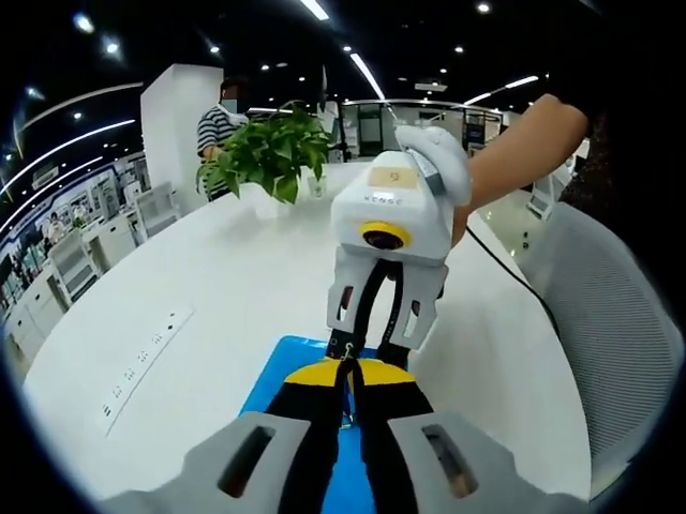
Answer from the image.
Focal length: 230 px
which is deeper pixel [294, 218] or pixel [459, 193] Pixel [294, 218]
Pixel [346, 109] is how far from the camera? 5265 mm
How far off is pixel [209, 90] from whoever took this picture? 2206 mm
